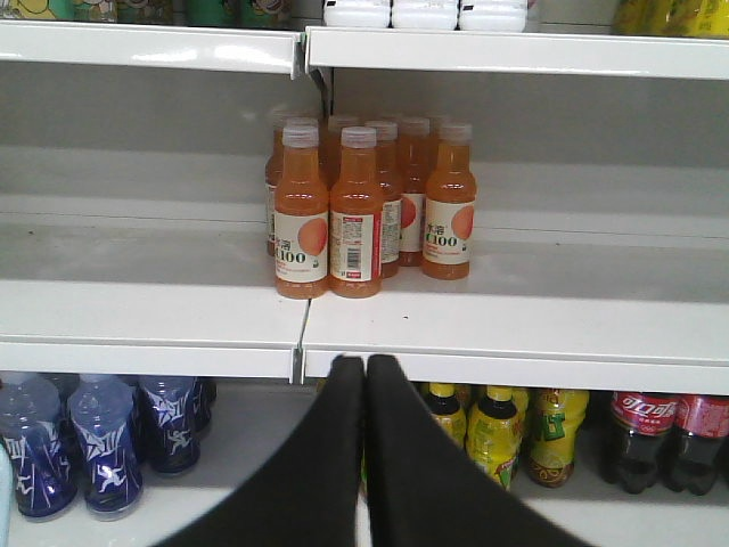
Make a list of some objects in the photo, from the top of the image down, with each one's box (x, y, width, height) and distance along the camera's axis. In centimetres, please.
1. orange juice bottle: [427, 114, 24, 57]; 74.3 cm
2. orange juice bottle: [322, 115, 37, 72]; 67.6 cm
3. orange juice bottle: [398, 117, 33, 150]; 72.1 cm
4. orange juice bottle: [366, 121, 37, 157]; 67.1 cm
5. orange juice bottle: [421, 122, 56, 157]; 69.6 cm
6. orange juice bottle: [275, 125, 54, 174]; 62.5 cm
7. orange juice bottle: [329, 126, 55, 171]; 63.2 cm
8. dark blue bottle: [0, 373, 76, 147]; 67.0 cm
9. dark blue bottle: [68, 375, 74, 146]; 67.4 cm
10. yellow drink bottle: [527, 389, 62, 99]; 75.1 cm
11. cola bottle: [600, 392, 78, 101]; 74.7 cm
12. cola bottle: [660, 394, 69, 102]; 76.6 cm

